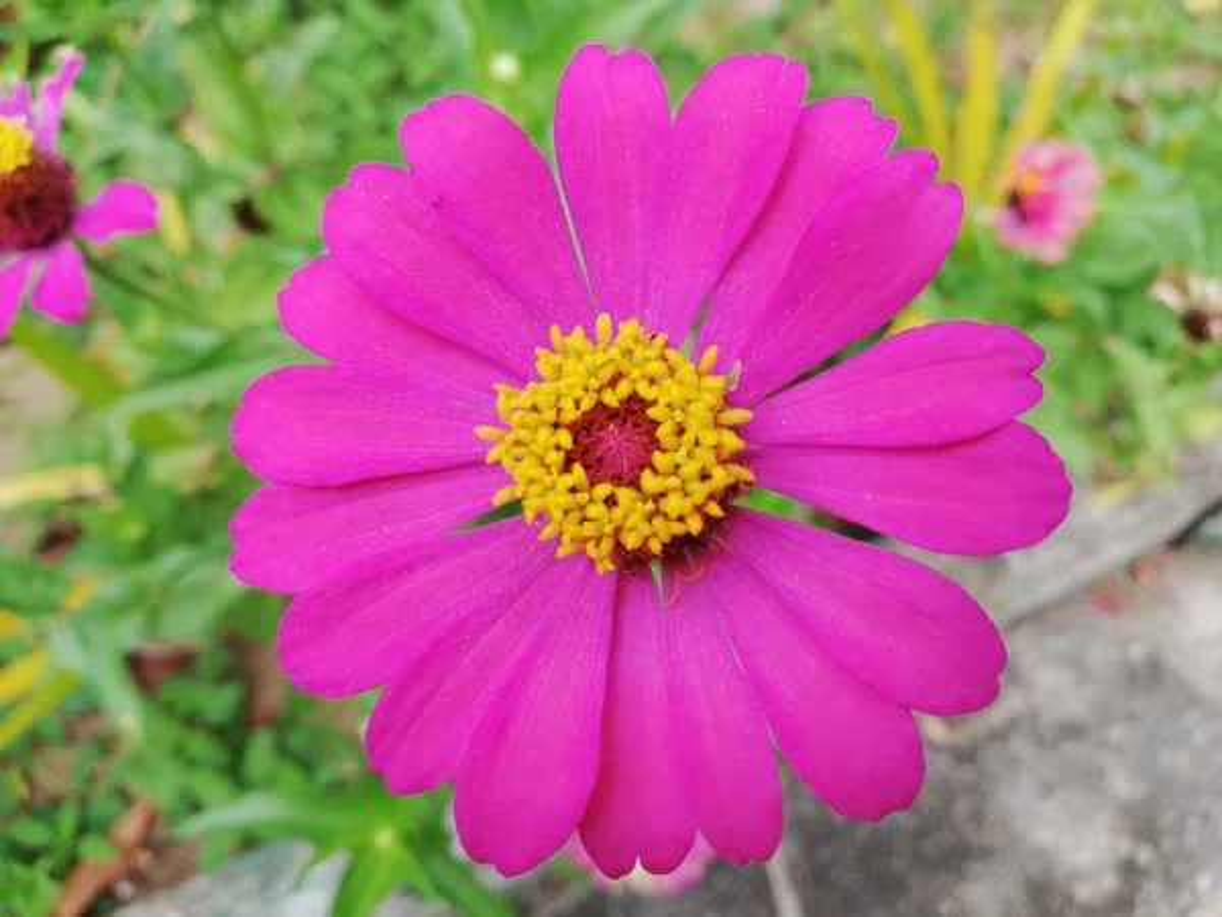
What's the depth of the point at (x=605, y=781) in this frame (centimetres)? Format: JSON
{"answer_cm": 12.8}

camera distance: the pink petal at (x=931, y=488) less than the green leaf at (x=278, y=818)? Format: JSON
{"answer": true}

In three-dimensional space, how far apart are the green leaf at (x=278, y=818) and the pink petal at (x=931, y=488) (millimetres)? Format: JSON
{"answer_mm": 86}

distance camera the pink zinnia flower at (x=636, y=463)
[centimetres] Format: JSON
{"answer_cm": 13.0}

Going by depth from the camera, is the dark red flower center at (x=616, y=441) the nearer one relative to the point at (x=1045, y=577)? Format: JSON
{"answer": true}

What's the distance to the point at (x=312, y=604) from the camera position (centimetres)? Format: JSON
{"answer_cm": 13.0}

